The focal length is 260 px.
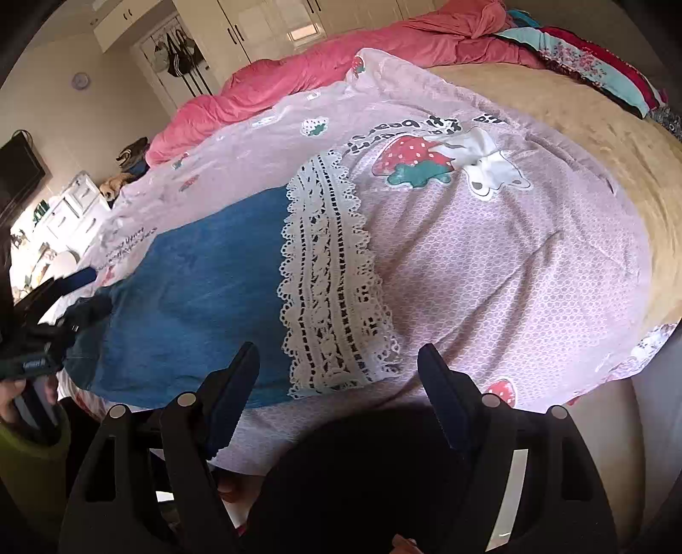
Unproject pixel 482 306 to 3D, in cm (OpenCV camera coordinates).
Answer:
(8.3, 1.5, 13.5)

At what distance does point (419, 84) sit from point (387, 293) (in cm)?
43.1

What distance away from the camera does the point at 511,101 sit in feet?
0.976

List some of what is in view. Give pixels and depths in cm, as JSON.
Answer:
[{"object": "pants", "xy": [191, 298], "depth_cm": 21.3}]

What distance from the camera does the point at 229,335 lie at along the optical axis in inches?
6.94

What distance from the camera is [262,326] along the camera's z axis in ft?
0.563

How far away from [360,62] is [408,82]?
6.67 inches

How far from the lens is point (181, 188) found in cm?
47.0

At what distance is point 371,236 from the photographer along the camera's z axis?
0.594ft

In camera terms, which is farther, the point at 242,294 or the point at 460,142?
the point at 460,142

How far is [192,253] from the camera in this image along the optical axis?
261 mm

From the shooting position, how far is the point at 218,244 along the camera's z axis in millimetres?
252

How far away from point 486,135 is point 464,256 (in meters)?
0.187

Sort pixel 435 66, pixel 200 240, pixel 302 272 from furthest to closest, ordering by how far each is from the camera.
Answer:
1. pixel 435 66
2. pixel 200 240
3. pixel 302 272

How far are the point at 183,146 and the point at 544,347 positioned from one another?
1.096m

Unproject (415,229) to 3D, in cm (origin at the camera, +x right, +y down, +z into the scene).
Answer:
(5.2, -3.4, 17.0)

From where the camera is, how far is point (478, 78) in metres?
0.416
